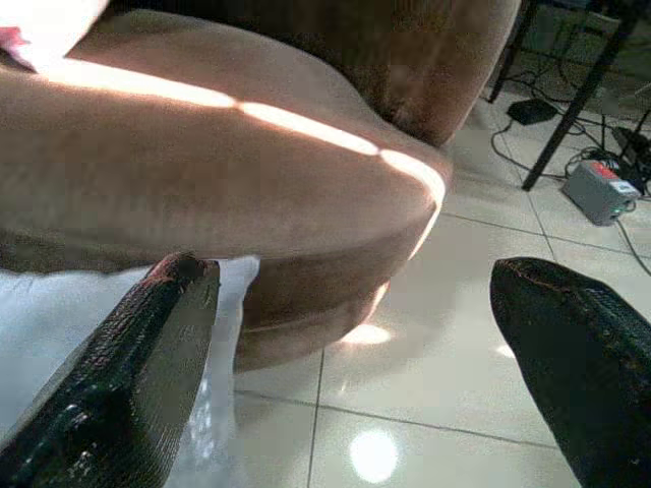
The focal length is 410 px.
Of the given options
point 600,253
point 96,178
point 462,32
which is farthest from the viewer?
point 600,253

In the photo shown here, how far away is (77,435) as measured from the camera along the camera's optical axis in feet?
0.172

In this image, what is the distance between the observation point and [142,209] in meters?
0.375

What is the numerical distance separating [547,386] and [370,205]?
37.0cm

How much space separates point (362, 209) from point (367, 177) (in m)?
0.043

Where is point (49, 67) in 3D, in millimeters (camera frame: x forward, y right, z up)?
(433, -291, 183)

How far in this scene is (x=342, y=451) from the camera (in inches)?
24.61

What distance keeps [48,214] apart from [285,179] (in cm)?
22.1

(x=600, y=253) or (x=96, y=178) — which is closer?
(x=96, y=178)

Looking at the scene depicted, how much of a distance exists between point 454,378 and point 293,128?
538mm

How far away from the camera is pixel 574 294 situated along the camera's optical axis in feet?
0.247

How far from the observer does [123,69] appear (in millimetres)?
464

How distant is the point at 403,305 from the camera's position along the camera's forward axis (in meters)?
0.838

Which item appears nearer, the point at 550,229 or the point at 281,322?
the point at 281,322

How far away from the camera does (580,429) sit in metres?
0.073

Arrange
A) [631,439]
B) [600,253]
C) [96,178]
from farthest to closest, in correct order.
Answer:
[600,253] → [96,178] → [631,439]

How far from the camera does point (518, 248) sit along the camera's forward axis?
3.278 feet

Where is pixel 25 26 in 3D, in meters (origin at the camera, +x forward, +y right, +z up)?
(0.413, -0.300, 0.214)

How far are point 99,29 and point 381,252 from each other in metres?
0.452

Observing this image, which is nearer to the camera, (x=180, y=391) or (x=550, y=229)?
(x=180, y=391)

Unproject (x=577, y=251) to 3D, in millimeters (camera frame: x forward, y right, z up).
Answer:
(1027, 632, -28)

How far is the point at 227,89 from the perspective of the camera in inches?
18.91

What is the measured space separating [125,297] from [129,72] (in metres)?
0.475
